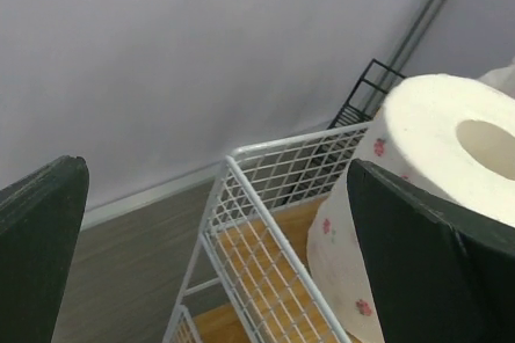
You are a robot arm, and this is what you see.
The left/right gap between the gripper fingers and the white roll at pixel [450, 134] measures 11.0 centimetres right.
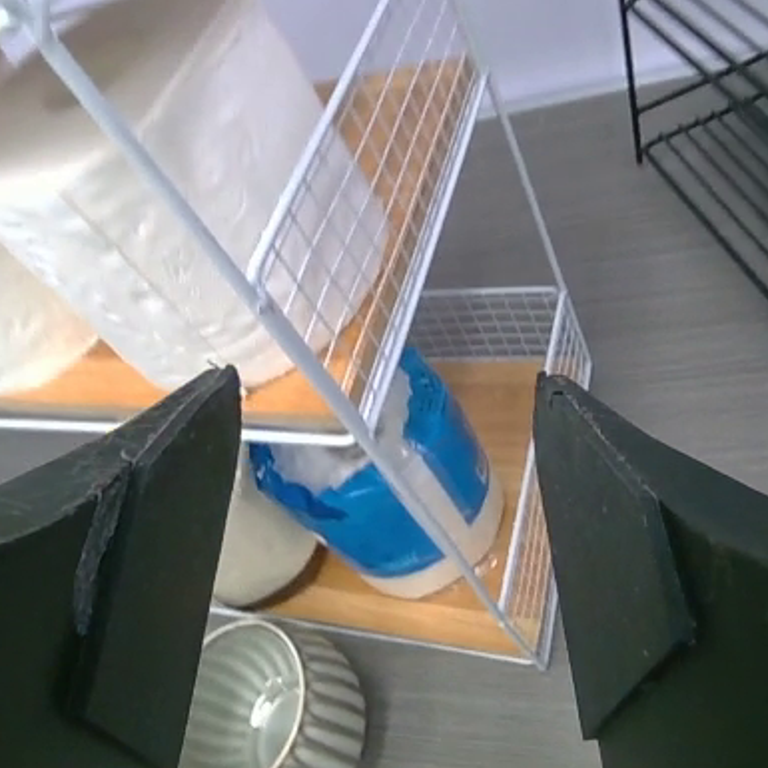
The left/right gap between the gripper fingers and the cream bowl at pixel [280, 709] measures 6.3 centimetres left.
